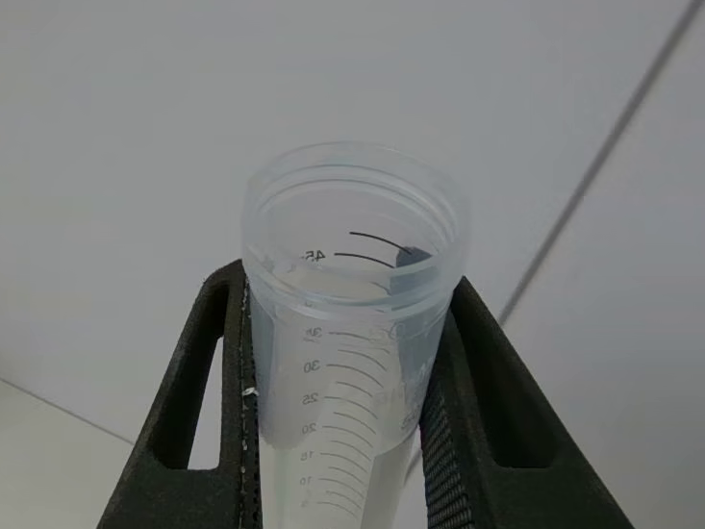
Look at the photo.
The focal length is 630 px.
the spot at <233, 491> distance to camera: 10.3 centimeters
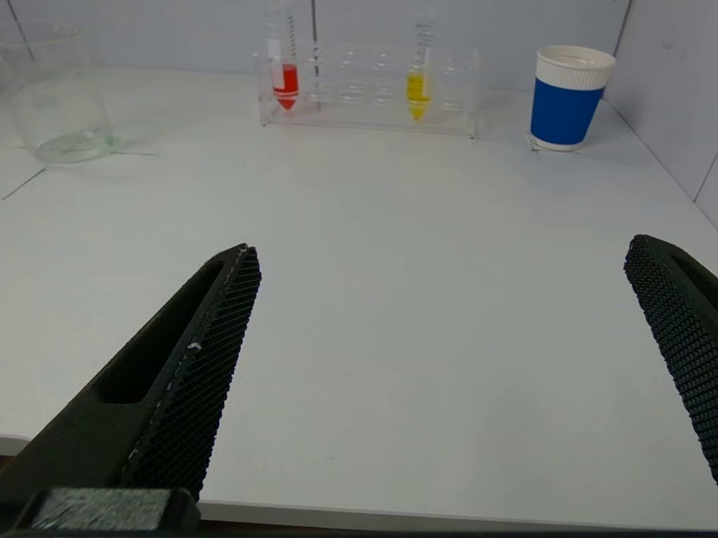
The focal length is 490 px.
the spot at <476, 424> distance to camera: 23.8 centimeters
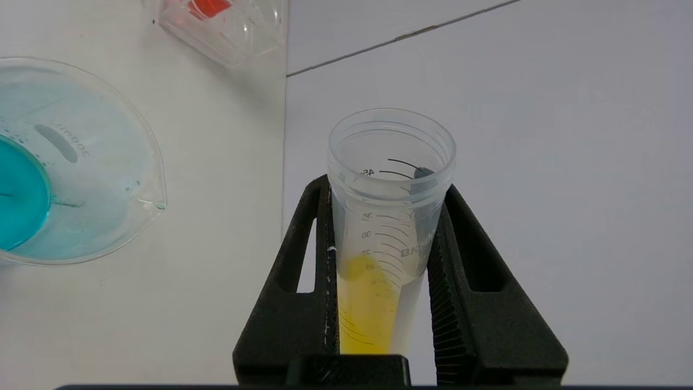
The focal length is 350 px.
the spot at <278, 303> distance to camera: 7.8 centimeters
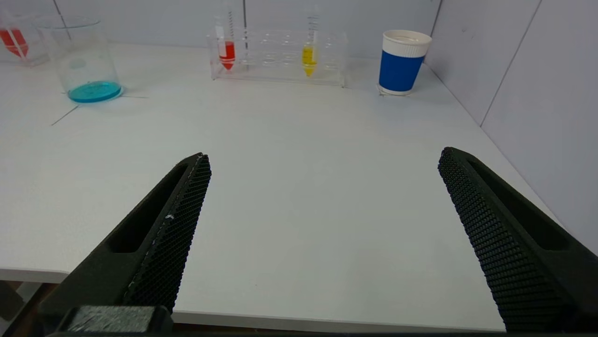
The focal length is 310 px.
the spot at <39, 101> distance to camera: 43.8 centimeters
